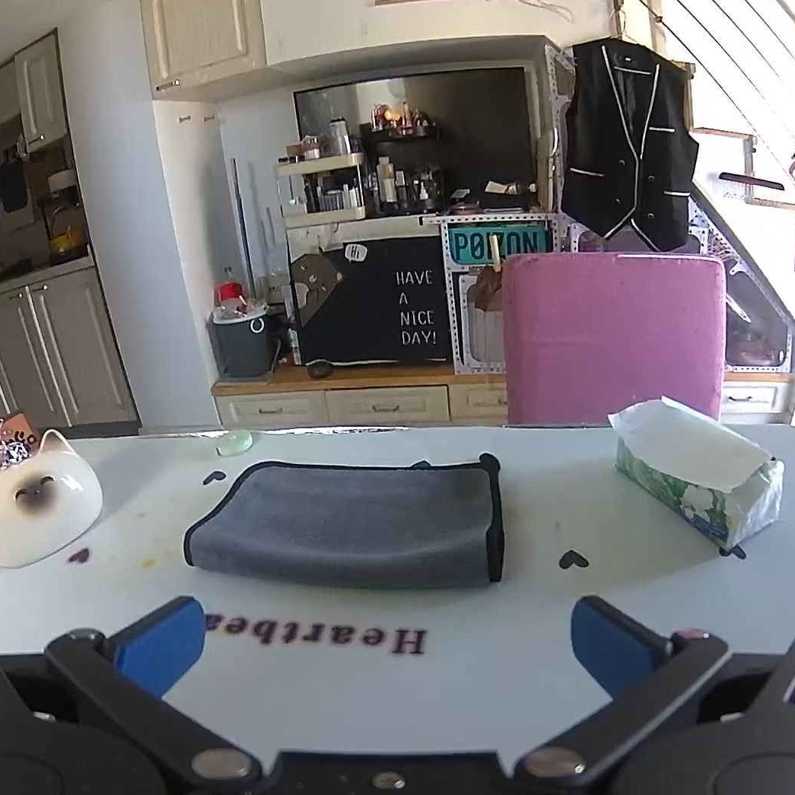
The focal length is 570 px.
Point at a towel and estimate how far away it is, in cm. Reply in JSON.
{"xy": [351, 523], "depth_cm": 55.1}
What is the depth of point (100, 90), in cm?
163.8
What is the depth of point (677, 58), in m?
1.336
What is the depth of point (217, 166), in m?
2.167
